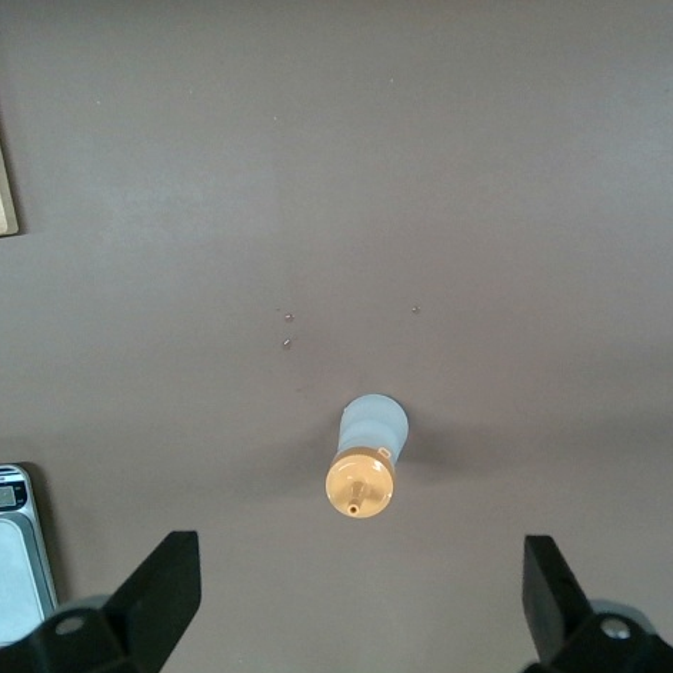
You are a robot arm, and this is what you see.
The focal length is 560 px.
The remaining forward travel before the fingers are even with the bottle located at (367, 459) is 25.5 centimeters.
